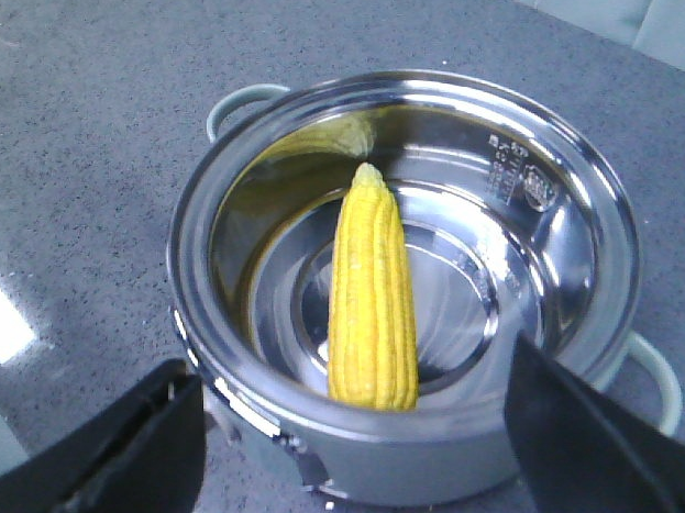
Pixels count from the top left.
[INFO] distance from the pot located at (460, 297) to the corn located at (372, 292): 0.086 meters
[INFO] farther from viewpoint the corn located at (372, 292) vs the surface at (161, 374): The corn located at (372, 292)
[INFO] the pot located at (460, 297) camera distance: 0.361 meters
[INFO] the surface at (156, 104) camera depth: 0.542 meters
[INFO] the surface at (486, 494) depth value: 0.329 meters
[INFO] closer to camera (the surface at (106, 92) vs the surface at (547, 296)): The surface at (547, 296)
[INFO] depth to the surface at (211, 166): 0.304 meters
